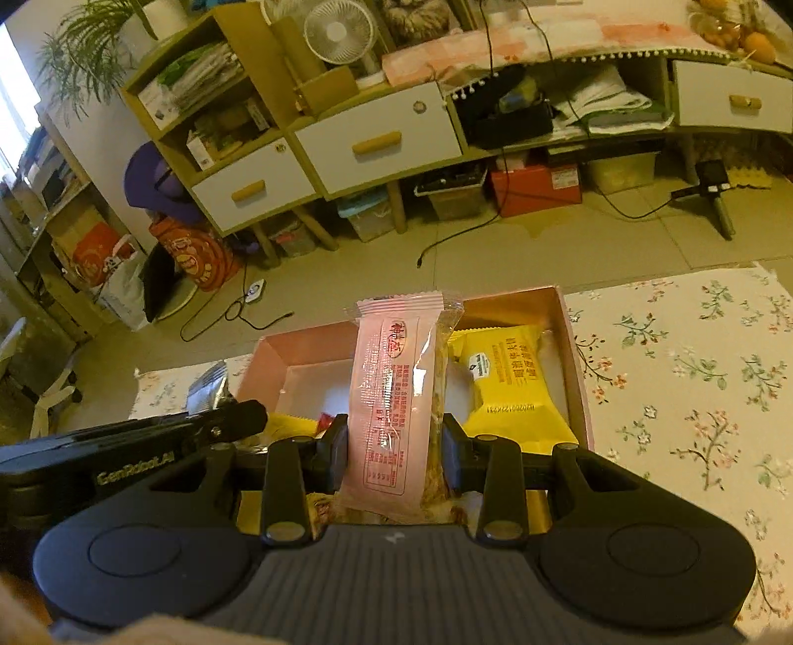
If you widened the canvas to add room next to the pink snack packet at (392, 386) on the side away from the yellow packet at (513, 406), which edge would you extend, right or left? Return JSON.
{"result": "left"}
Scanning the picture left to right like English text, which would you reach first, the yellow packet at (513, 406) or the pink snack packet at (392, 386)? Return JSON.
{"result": "the pink snack packet"}
